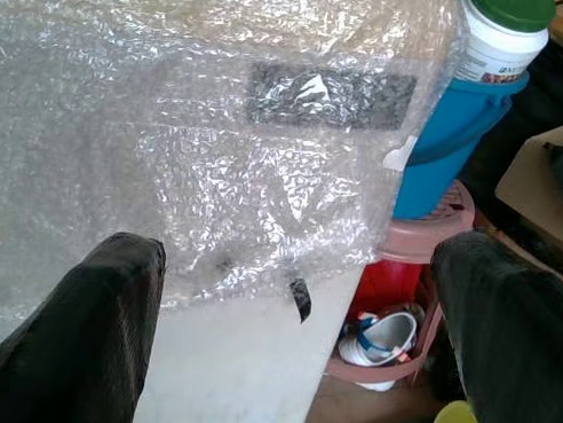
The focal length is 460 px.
distance from camera to the point at (386, 313)? Roughly is fine. 92 centimeters.
The point at (431, 210) is how far from the camera? Roughly is fine. 78 centimeters.
Where along the depth axis is the point at (278, 141), counting from the camera? Roughly is fine. 36 centimeters.
Check: the point at (443, 153) nearer than 30 centimeters to camera? Return a boolean. False
The point at (509, 360) is how far from the camera? Roughly is fine. 7 centimeters.
